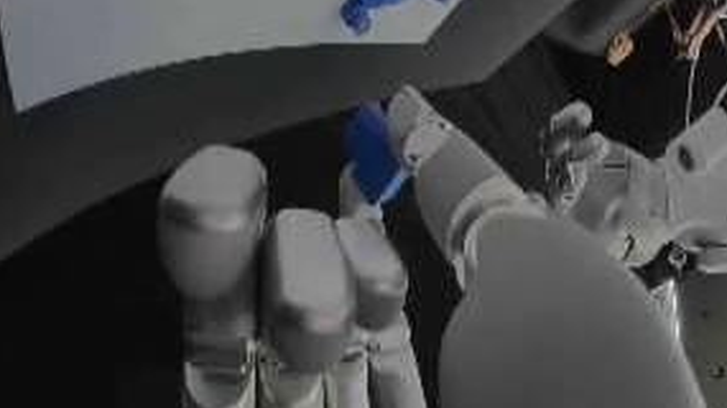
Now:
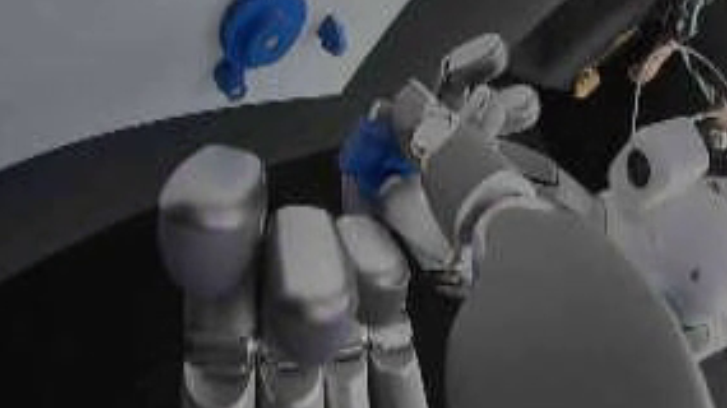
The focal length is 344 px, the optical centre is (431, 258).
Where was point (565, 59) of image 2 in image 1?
[602, 26]
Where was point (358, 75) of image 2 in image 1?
[442, 27]
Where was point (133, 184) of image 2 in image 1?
[242, 113]
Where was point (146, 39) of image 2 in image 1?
out of view
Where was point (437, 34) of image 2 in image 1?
out of view
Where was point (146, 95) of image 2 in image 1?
[283, 20]
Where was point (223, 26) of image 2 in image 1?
out of view
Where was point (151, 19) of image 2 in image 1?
out of view
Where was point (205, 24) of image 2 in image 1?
out of view
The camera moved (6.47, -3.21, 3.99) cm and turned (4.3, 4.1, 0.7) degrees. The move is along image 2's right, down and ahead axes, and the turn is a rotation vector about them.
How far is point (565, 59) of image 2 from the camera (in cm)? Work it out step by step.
In image 1: (602, 26)
Lens distortion: too large to triangulate
Estimated depth ≈ 119.6 cm
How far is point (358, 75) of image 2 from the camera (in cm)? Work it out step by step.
In image 1: (442, 27)
Lens distortion: too large to triangulate
Estimated depth ≈ 36.9 cm
